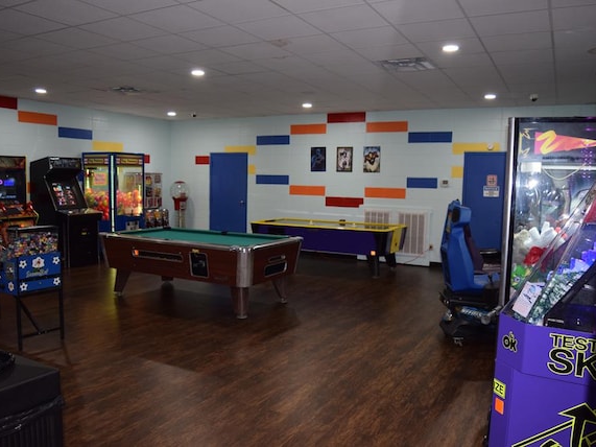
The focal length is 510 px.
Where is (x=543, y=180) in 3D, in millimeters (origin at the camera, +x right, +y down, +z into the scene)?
(1472, -260, 3117)

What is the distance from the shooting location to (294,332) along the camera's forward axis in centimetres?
483

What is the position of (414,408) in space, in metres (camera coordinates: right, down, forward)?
(0.75, 1.18, 3.30)

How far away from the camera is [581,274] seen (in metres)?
2.15

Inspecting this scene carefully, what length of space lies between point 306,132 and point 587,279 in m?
7.77

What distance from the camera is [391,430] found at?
9.86ft

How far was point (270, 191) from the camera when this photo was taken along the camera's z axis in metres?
10.1

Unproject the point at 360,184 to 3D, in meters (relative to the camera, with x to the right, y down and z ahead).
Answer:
(1.11, -0.70, 9.20)

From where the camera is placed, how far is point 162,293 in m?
6.21

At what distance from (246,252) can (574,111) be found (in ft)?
18.7

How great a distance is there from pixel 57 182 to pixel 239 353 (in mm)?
5399

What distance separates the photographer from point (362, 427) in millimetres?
3033

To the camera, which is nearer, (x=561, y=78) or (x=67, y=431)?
(x=67, y=431)

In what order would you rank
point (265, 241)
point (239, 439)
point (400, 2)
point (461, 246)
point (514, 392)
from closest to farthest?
1. point (514, 392)
2. point (239, 439)
3. point (400, 2)
4. point (461, 246)
5. point (265, 241)

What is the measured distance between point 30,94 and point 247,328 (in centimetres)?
537

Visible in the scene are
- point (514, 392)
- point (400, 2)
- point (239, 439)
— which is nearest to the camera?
point (514, 392)

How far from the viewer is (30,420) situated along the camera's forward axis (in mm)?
1407

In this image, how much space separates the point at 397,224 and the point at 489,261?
11.4 feet

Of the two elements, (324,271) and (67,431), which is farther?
(324,271)

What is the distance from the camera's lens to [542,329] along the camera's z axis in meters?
2.14

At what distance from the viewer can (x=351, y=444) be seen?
2838 mm

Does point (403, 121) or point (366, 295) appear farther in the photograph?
point (403, 121)

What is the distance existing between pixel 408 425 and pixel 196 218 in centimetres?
853
